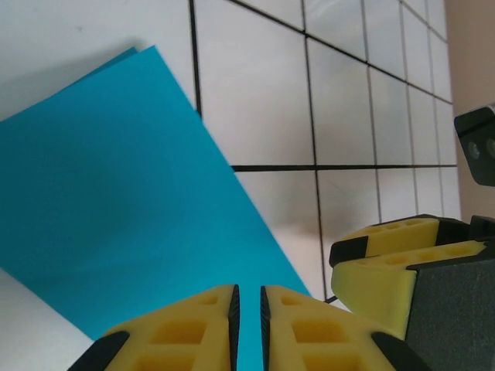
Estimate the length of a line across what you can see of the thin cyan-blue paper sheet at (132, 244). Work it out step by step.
Physical size ≈ 9.7 cm
Endpoints: (44, 299), (236, 180)
Size in the image = sqrt((236 - 44)^2 + (299 - 180)^2) = 226 px
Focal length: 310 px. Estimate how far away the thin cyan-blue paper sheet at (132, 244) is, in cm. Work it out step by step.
Depth = focal length * physical size / size in the image = 310 * 9.7 / 226 = 13.3 cm
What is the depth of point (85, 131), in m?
0.115
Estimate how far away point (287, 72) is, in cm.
21.0
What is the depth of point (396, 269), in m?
0.123
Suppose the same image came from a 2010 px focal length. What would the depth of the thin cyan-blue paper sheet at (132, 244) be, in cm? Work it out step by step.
Depth = focal length * physical size / size in the image = 2010 * 9.7 / 226 = 86.3 cm
